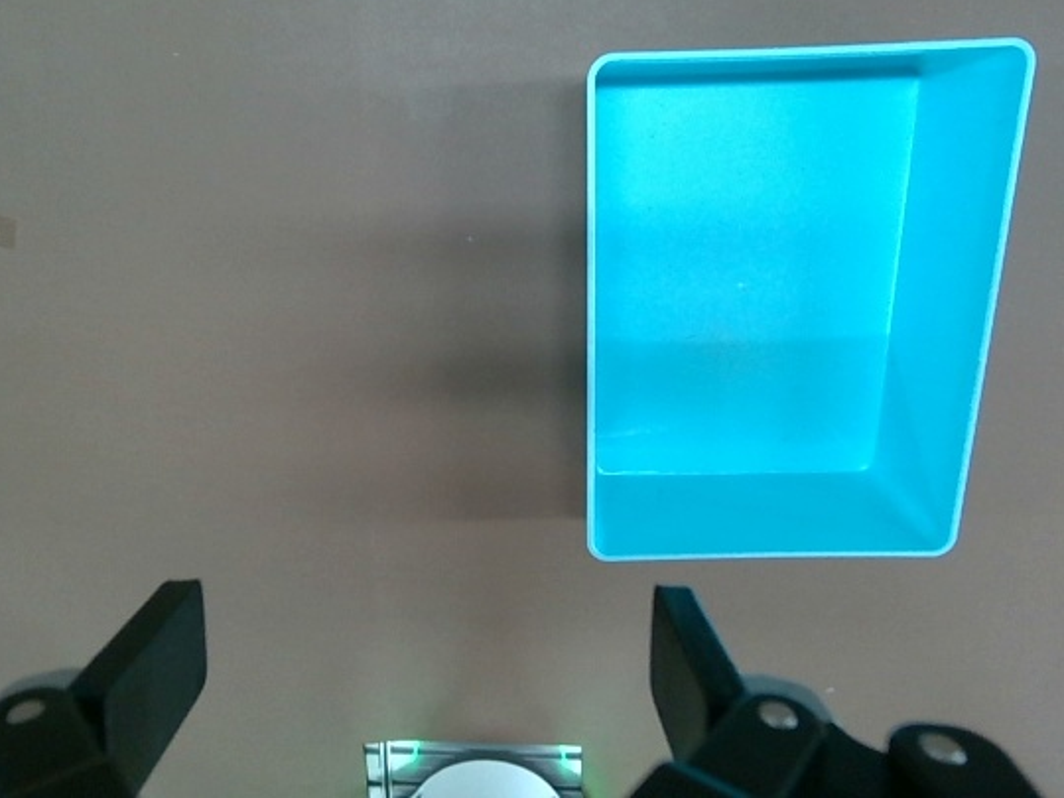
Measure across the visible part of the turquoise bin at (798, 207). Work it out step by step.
Actual span: about 25.2 cm
Edges: (588, 299), (994, 299)
Apparent span = 994 - 588 = 406 px
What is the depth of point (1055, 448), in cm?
57.8
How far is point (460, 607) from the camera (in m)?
0.642
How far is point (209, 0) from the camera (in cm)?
51.2
